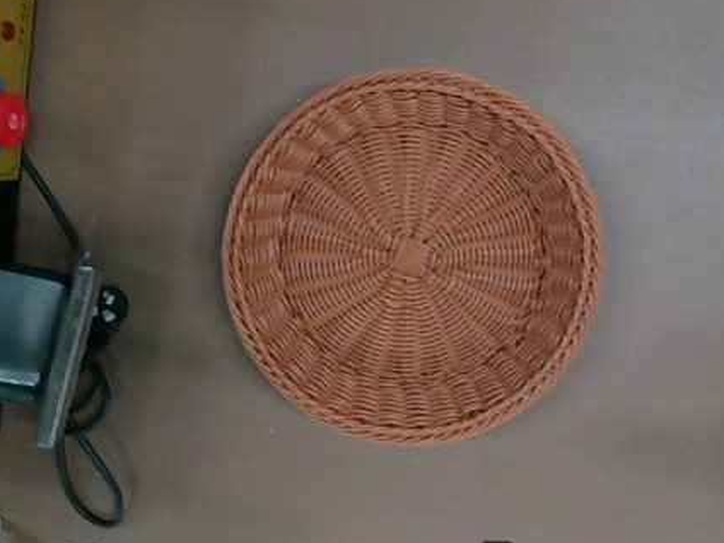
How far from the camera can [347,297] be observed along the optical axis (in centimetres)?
55.3

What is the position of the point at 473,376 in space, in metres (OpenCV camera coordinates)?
(0.094, 0.088, 0.550)

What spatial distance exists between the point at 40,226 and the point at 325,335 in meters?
0.261

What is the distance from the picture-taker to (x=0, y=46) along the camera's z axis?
0.508m

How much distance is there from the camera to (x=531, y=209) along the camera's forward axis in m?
0.537

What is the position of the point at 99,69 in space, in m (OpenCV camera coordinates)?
(-0.215, -0.166, 0.551)

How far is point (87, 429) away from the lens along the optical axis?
23.05 inches

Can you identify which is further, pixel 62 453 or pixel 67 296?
pixel 62 453

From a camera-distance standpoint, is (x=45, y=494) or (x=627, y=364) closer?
(x=627, y=364)

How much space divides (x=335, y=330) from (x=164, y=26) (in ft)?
0.931

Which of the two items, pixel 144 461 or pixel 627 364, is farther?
pixel 144 461

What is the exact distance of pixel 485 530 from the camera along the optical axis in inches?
23.41

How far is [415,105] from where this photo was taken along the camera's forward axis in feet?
1.672

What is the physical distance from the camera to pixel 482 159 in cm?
53.2

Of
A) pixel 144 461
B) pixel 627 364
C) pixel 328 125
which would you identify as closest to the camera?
pixel 328 125

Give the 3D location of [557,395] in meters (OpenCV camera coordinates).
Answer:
(0.171, 0.108, 0.571)

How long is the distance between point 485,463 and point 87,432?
359 mm

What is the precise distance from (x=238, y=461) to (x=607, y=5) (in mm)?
496

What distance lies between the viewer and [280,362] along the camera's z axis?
53.5 centimetres

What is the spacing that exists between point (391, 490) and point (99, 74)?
0.436 m

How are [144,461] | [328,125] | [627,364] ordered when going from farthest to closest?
1. [144,461]
2. [627,364]
3. [328,125]

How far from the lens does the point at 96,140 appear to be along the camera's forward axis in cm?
56.0

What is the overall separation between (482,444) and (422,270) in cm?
16.9
